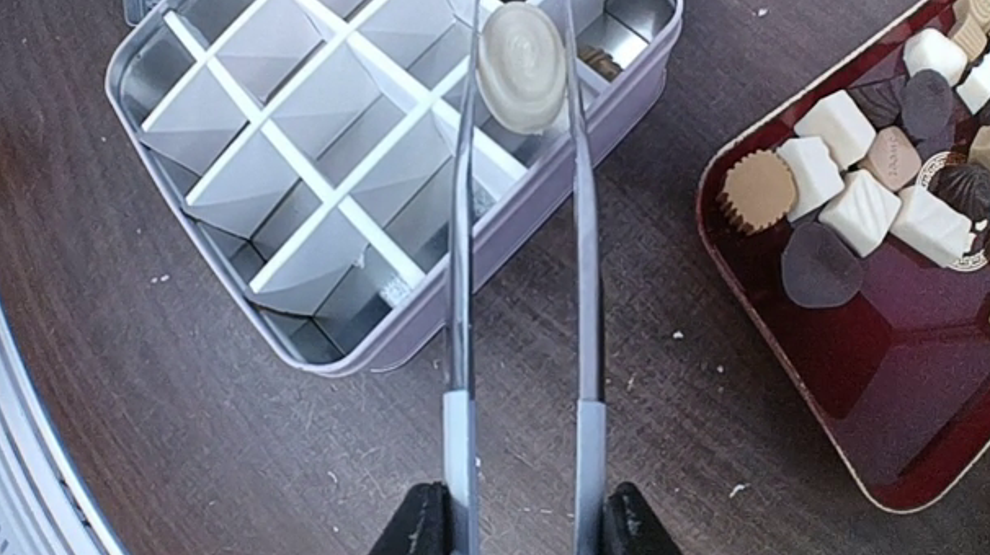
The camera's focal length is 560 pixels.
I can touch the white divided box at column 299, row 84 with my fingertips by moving 0.08 m left, 0.05 m up and 0.13 m forward.
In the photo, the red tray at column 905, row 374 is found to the right of the gripper.
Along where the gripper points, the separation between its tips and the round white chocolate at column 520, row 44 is 0.09 m.
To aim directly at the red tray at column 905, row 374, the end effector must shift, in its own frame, down.
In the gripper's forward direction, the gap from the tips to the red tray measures 0.08 m.
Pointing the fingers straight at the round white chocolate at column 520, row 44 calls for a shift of 0.00 m left and 0.07 m up.
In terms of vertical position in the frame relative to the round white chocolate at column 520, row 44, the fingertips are further down.
